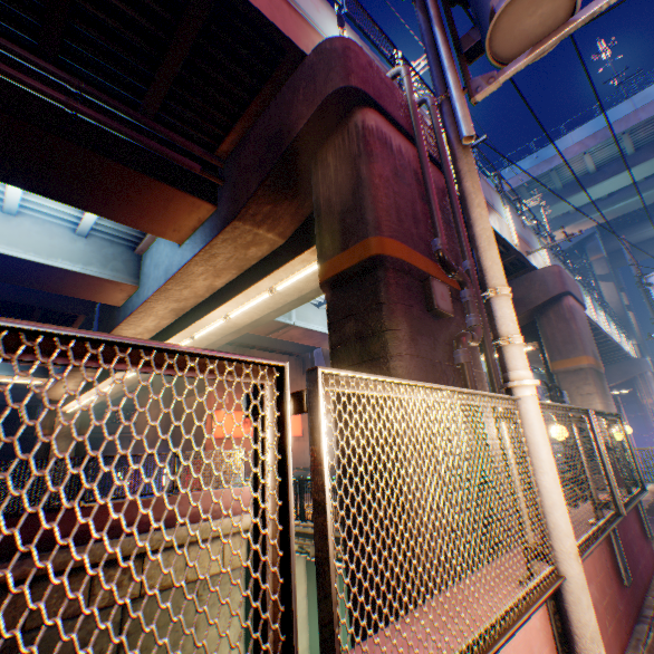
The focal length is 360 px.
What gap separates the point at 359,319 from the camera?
218 inches

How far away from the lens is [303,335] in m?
18.5

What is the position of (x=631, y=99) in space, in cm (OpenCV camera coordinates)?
(2432, -1816, 2853)

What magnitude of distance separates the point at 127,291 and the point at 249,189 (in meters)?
7.51

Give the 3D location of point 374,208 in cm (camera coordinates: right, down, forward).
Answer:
(76, -192, 576)

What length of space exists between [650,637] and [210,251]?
31.6 feet

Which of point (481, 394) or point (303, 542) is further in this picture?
point (303, 542)

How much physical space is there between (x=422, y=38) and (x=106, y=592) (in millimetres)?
13002

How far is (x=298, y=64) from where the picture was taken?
7121mm

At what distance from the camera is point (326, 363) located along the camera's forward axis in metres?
25.1

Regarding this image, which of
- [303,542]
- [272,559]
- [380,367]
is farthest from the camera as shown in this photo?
[303,542]

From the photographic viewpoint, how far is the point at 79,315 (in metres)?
17.8

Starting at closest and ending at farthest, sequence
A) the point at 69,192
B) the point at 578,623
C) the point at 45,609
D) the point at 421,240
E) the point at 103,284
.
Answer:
the point at 45,609, the point at 578,623, the point at 421,240, the point at 69,192, the point at 103,284

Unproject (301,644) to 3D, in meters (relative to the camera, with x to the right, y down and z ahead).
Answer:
(-0.80, 10.06, 11.37)

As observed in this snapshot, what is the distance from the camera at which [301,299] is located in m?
12.2

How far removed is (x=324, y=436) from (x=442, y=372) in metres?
4.78

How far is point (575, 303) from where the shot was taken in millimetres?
16625

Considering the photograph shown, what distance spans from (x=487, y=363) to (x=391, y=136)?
462 cm

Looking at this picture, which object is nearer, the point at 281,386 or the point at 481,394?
the point at 281,386

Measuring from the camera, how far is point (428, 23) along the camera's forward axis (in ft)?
13.7

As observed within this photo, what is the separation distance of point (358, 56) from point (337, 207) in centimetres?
300

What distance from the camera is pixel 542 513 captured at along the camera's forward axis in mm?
2492

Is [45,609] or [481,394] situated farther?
[481,394]
